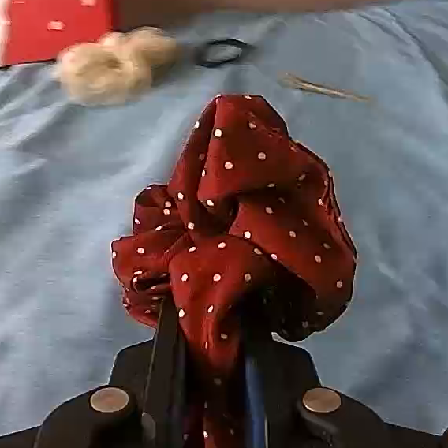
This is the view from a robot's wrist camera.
the cloth at pixel column 246, row 217 camera depth = 4.2 in.
the cream scrunchie aperture needed = 4.7 in.
the cream scrunchie camera range = 18.4 in.
